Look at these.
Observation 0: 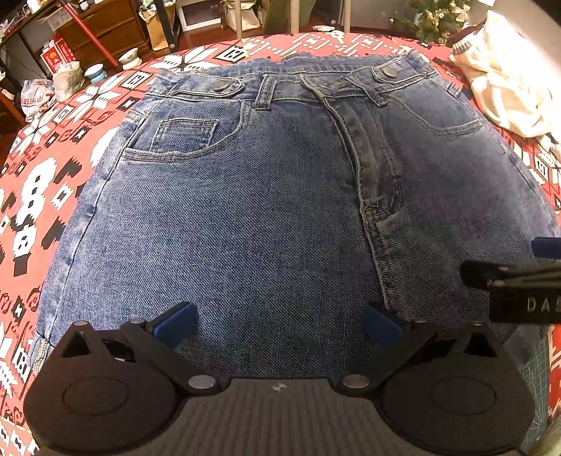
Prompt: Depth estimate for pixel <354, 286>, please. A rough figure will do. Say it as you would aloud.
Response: Seven inches

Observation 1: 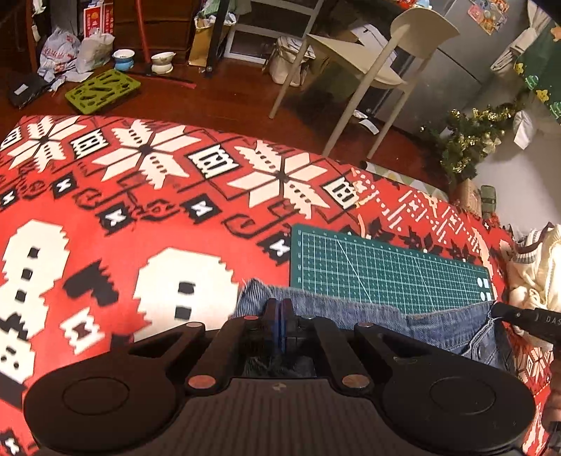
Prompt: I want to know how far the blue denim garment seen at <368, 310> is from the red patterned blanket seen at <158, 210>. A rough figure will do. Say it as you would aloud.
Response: Seven inches

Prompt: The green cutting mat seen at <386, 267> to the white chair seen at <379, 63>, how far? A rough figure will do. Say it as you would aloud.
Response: Twenty-seven inches

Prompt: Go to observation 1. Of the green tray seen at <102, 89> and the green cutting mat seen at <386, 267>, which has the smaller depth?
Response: The green cutting mat

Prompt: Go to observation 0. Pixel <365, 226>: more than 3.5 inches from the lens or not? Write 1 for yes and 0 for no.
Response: 1

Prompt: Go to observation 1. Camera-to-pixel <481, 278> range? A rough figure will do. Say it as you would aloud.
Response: Eleven inches

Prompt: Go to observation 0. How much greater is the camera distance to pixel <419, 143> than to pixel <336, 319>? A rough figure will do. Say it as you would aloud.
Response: Two inches

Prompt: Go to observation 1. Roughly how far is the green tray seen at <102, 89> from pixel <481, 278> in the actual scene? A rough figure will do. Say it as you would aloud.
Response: Fifty-five inches

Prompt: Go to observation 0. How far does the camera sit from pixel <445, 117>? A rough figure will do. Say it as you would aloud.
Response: Nine inches

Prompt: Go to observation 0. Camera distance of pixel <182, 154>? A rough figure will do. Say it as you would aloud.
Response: Eight inches

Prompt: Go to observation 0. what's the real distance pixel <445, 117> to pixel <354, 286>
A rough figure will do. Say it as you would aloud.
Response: Nine inches

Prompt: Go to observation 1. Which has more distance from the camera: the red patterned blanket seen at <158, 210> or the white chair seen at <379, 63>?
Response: The white chair

